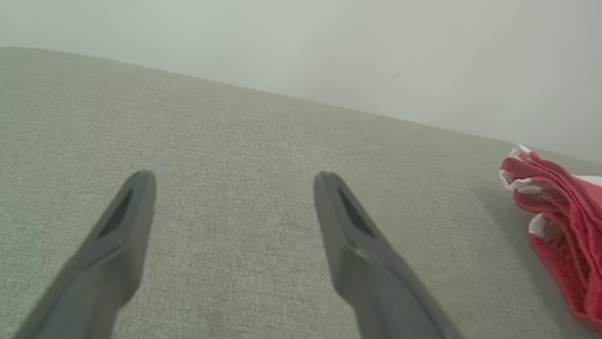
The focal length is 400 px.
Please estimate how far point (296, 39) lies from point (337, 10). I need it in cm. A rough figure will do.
7 centimetres

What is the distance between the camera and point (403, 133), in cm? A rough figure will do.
45 centimetres

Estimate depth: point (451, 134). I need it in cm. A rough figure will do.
49 centimetres

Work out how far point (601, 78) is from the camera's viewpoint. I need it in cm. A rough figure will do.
71 centimetres

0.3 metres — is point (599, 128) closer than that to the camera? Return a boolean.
False

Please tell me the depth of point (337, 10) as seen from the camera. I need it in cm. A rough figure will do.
60 centimetres

